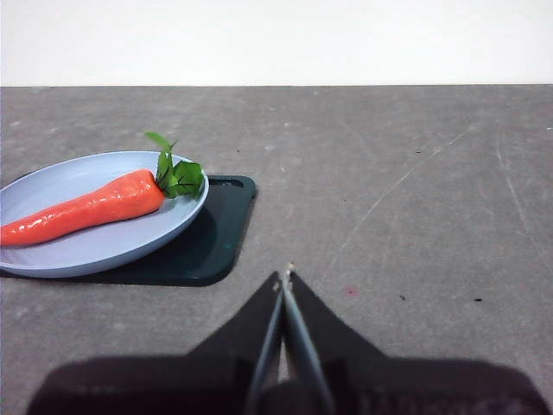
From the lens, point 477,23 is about 0.641 m away.
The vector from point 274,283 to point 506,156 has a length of 0.432 m.
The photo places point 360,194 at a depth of 0.398 m.
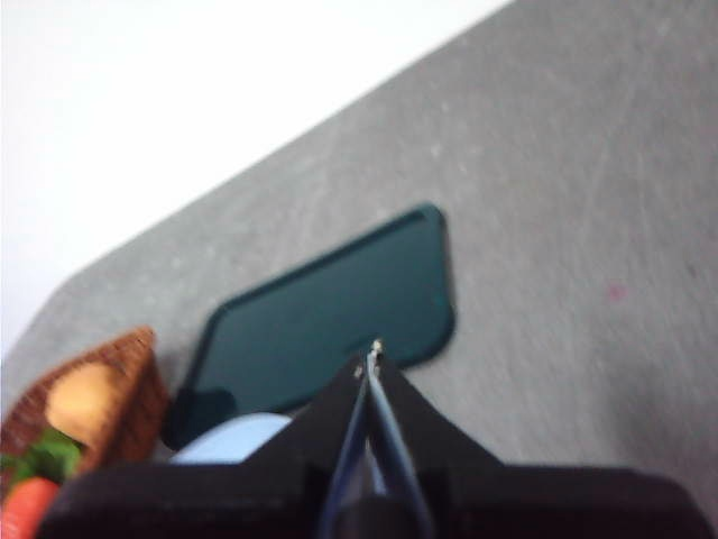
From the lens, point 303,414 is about 0.095 m away.
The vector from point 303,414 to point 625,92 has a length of 0.398 m.
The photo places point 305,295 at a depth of 0.438 m.
